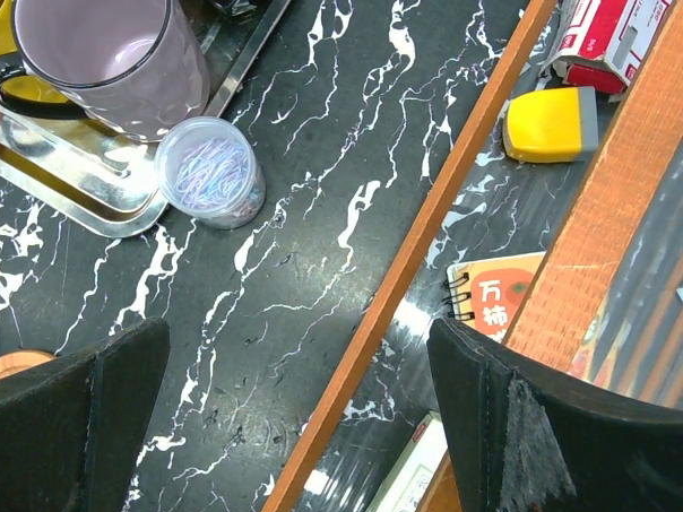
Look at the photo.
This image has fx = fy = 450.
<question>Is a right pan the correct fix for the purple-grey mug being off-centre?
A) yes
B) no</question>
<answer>B</answer>
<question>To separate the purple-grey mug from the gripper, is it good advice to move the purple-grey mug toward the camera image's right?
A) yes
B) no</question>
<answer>B</answer>
